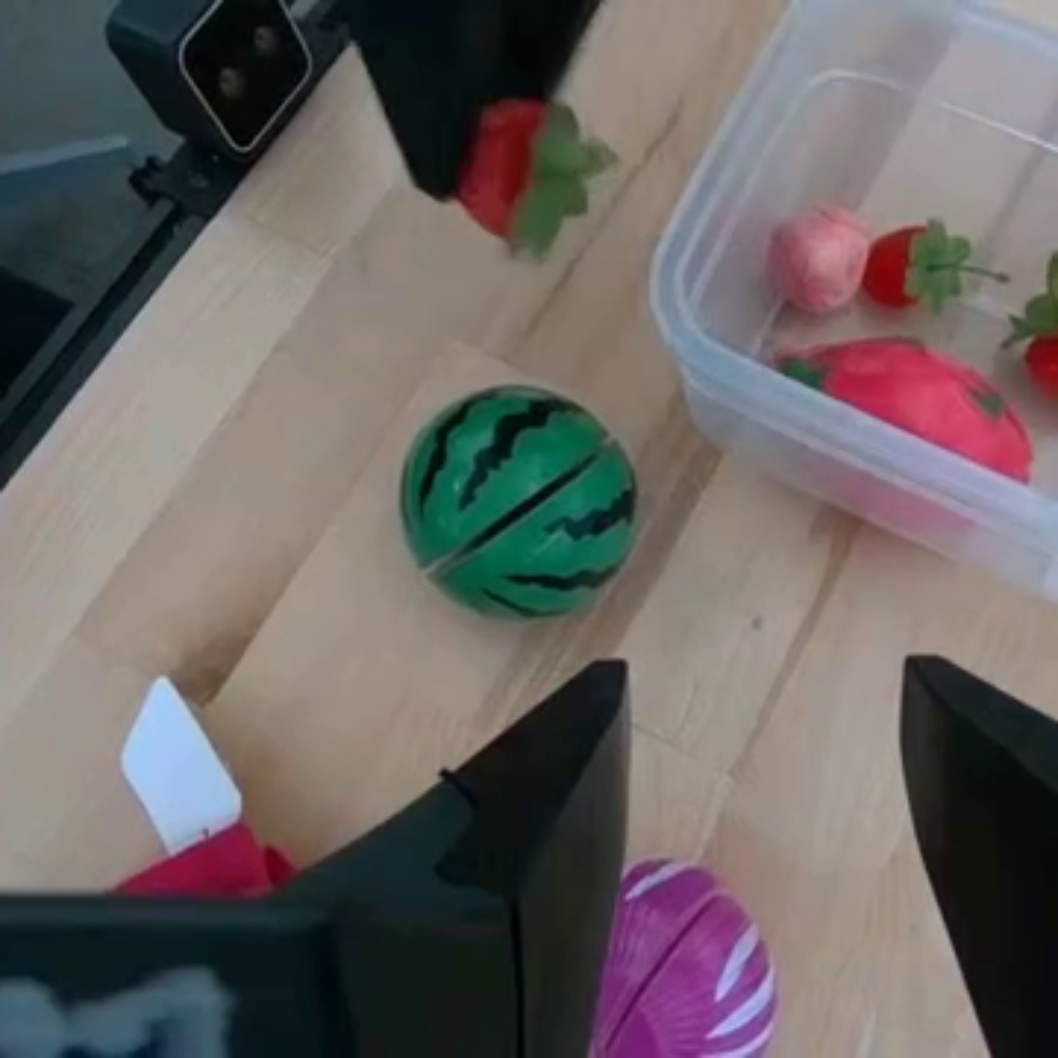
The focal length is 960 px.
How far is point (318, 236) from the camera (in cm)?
30.8
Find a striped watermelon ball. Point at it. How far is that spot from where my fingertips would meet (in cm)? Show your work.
Where the fingertips would meet: at (763, 695), depth ≈ 10.9 cm
Striped watermelon ball: at (515, 504), depth ≈ 22.5 cm
Forward = object depth − fingertip depth = 22.5 − 10.9 = 11.6 cm
Right of the fingertips ≈ -4.7 cm
Down from the fingertips ≈ -2.5 cm
Distance = √(forward² + right² + down²) = √(11.6² + (-4.7)² + (-2.5)²) = 12.8 cm
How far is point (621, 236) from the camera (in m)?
0.312
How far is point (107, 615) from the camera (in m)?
0.272
